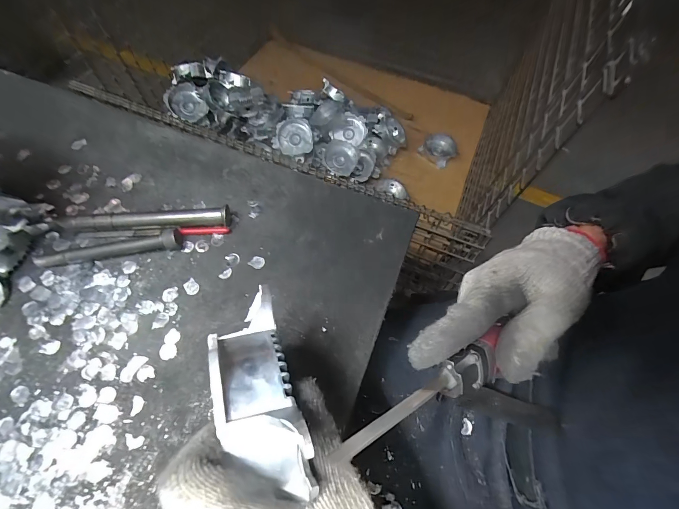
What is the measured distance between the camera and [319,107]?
1246 millimetres

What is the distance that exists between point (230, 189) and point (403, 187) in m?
0.89

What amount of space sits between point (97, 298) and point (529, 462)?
446mm

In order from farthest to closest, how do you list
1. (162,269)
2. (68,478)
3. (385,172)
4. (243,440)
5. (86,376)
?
(385,172)
(162,269)
(86,376)
(68,478)
(243,440)

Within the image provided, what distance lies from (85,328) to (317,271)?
0.24 m

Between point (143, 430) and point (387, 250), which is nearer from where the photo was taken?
point (143, 430)

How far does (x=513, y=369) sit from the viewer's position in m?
0.20

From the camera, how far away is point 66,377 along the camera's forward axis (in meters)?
0.31

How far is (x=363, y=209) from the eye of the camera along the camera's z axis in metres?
0.41

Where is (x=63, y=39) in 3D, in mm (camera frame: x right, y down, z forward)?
(-774, -604, 903)

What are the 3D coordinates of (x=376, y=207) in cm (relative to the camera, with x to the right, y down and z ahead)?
(4.6, -5.9, 40.7)

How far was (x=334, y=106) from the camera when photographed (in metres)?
1.25

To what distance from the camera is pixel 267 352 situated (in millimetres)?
192

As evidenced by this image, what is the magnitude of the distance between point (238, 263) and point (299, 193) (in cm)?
11.9

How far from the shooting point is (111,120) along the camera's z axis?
45.7cm

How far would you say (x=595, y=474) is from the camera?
0.21 metres

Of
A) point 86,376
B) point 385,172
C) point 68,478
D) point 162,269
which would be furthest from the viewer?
point 385,172

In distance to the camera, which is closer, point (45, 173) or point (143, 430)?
point (143, 430)

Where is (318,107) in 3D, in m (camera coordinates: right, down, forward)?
(-0.081, -0.569, 1.246)

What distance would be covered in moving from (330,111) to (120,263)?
106.8cm

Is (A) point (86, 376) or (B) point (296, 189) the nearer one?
(A) point (86, 376)

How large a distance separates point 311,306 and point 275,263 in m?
0.07

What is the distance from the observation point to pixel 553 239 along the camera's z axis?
27.2 centimetres
